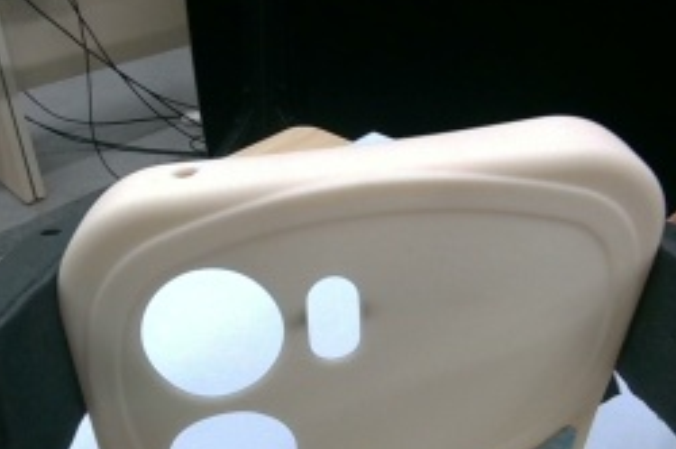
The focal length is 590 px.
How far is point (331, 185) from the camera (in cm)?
7.2
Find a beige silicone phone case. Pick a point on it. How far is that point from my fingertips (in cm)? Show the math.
Where the fingertips would meet: at (359, 239), depth ~ 11.4 cm
Beige silicone phone case: at (317, 393), depth ~ 8.4 cm
Ahead = object depth - fingertip depth = 8.4 - 11.4 = -3.0 cm
Right of the fingertips ~ -0.8 cm
Down from the fingertips ~ 2.0 cm
Total distance = sqrt(ahead**2 + right**2 + down**2) = sqrt((-3.0)**2 + (-0.8)**2 + 2.0**2) = 3.7 cm
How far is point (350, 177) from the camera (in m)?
0.072
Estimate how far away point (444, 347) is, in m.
0.083
